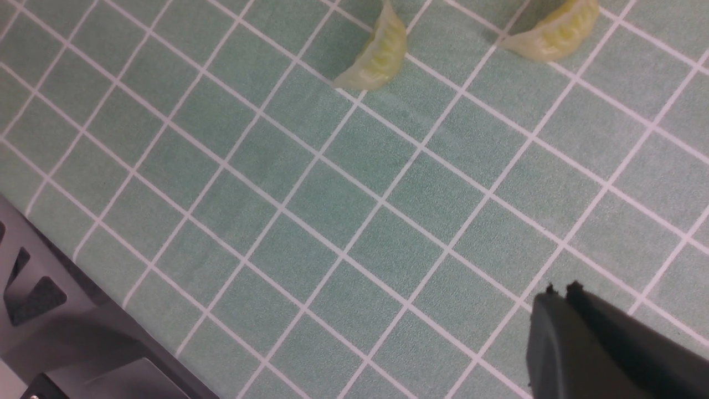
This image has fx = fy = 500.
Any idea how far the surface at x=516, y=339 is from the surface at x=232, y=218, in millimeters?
184 millimeters

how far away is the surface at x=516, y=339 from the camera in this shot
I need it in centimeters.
27.8 centimeters

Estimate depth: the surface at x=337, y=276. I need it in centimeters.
30.0 centimeters

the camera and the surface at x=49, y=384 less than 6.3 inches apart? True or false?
False

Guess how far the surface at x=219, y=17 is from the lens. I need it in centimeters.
32.7 centimeters

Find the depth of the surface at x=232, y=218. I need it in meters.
0.316 meters

